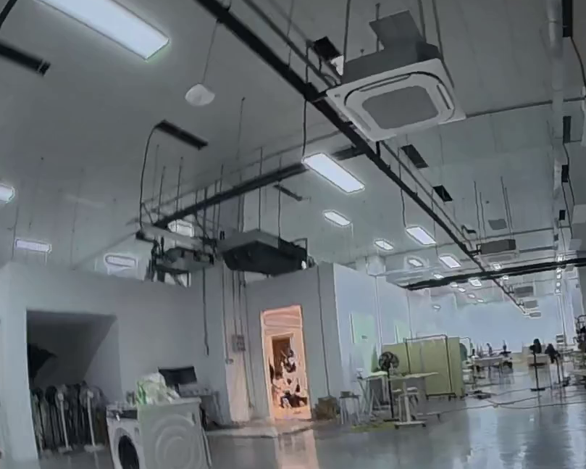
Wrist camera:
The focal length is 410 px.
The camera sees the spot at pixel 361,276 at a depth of 8.161 meters.
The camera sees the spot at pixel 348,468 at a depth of 3.583 meters.
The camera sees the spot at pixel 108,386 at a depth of 7.252 meters.
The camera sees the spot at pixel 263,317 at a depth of 8.570 meters.
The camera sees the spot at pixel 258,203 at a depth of 8.634 meters.
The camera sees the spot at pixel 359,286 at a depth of 8.056 meters.
